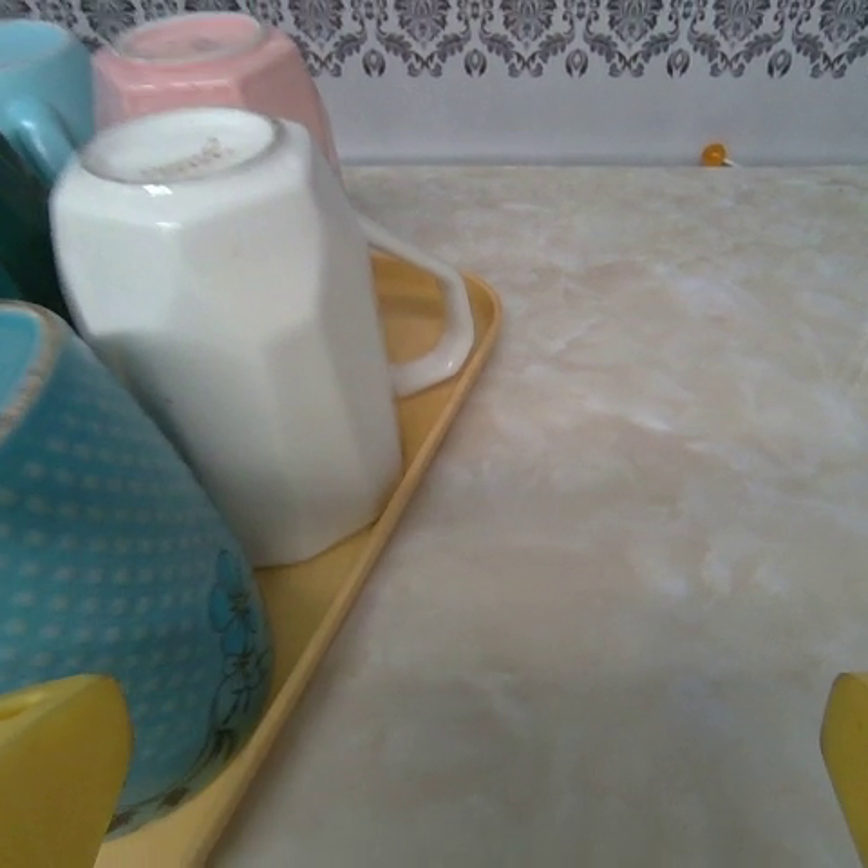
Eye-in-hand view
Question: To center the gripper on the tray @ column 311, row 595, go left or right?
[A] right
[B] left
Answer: [B] left

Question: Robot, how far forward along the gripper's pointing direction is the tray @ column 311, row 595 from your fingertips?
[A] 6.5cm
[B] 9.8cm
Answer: [B] 9.8cm

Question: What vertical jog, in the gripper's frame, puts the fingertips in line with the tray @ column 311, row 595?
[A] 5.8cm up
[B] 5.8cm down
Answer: [B] 5.8cm down

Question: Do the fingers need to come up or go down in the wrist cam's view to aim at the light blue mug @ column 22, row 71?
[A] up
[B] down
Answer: [A] up

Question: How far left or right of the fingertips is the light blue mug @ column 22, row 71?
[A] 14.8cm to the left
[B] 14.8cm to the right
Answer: [A] 14.8cm to the left

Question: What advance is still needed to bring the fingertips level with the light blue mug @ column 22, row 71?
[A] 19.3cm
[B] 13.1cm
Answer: [A] 19.3cm

